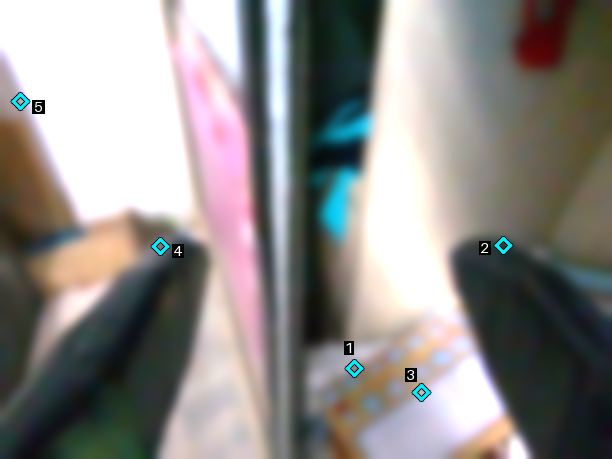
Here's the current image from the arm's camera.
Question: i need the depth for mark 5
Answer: 0.983m

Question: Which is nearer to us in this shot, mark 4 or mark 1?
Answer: Mark 4

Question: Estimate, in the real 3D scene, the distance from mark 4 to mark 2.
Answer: 0.077m

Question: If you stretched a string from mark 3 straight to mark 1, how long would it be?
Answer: 0.102m

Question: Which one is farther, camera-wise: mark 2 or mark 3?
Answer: Mark 3

